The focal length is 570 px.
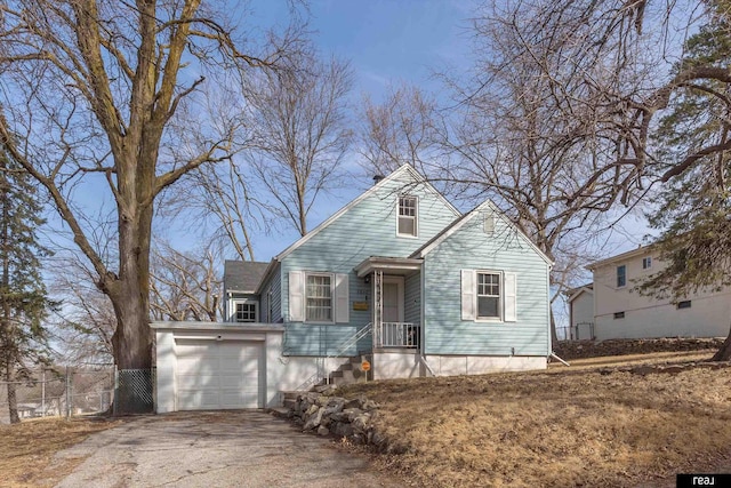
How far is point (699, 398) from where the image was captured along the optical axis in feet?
25.0

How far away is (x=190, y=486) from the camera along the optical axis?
21.1ft

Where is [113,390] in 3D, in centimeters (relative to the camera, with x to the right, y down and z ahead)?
(-650, 377, 1472)

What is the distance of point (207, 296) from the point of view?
31.8 meters

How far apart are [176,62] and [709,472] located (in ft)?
53.2

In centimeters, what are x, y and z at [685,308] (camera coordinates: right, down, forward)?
(1200, 239, 2134)

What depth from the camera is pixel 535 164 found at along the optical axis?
27.8ft

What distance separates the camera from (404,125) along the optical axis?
27.2m

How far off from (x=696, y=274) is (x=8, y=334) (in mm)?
20205

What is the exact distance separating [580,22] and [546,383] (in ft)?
19.2

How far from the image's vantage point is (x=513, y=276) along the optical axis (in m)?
17.0

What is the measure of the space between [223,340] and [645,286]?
36.5ft

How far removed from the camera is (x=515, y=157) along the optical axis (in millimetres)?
8312

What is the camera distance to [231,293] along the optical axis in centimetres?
2244

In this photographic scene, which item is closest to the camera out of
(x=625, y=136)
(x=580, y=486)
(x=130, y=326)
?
(x=580, y=486)

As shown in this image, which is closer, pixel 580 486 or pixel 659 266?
pixel 580 486

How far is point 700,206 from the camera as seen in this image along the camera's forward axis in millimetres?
10625

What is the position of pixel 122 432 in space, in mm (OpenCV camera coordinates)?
(-4600, 3572, 10805)

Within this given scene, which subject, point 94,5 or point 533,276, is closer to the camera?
point 94,5

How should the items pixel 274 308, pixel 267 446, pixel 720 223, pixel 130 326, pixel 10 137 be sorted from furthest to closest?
pixel 274 308
pixel 130 326
pixel 10 137
pixel 720 223
pixel 267 446

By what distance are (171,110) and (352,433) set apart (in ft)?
36.7

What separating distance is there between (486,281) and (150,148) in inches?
412

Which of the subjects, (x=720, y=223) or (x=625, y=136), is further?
(x=720, y=223)
